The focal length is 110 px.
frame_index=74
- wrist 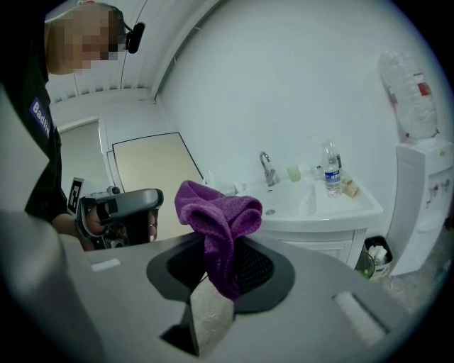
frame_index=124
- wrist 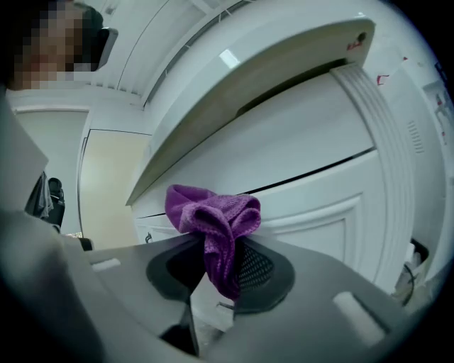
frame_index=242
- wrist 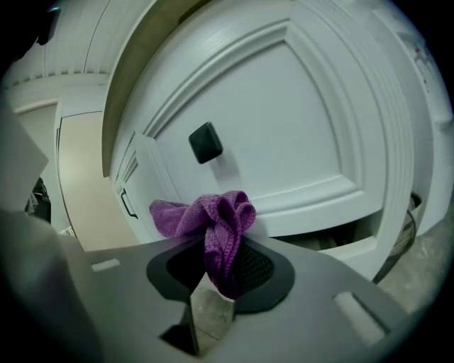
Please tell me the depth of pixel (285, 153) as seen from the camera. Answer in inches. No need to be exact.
I'd say 3 in.
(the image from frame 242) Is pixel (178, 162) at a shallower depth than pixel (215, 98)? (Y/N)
N.
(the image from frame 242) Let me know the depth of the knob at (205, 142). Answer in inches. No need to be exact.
The knob at (205, 142) sits about 4 in away.
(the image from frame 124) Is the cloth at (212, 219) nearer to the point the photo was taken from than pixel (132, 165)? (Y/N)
Y.
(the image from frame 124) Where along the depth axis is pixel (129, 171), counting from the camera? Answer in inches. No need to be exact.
Depth: 36 in.
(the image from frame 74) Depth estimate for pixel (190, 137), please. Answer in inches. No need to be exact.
Maybe 51 in.
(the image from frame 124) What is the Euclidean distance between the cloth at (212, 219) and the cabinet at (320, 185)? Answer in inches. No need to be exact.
Looks like 4 in.
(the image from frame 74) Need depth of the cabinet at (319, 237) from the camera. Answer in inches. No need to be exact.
That's 11 in.
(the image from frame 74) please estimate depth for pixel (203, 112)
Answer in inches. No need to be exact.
Looks like 40 in.
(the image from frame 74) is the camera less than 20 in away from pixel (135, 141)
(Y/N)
N.
